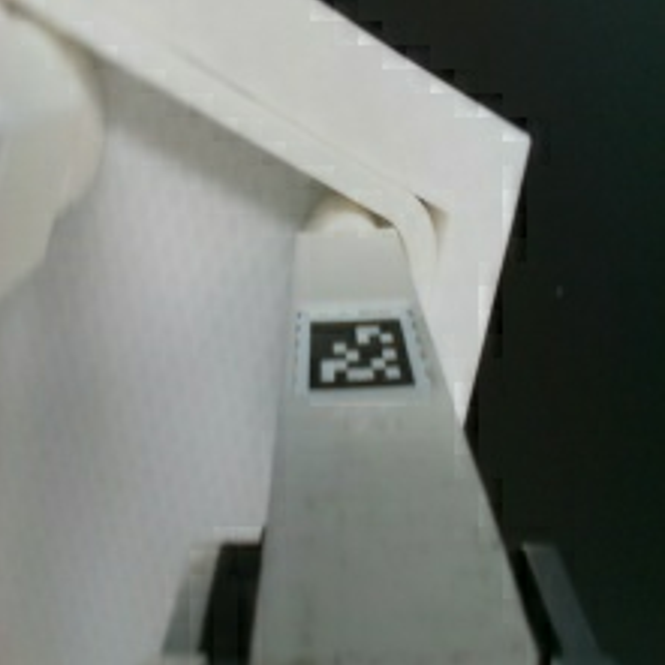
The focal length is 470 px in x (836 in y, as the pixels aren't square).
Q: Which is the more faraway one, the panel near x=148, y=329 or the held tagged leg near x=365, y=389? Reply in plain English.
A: Depth comparison of the panel near x=148, y=329 and the held tagged leg near x=365, y=389: the farther is the panel.
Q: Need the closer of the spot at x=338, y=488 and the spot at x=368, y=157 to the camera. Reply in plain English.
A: Out of the spot at x=338, y=488 and the spot at x=368, y=157, closest to the camera is the spot at x=338, y=488.
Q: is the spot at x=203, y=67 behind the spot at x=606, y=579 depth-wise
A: no
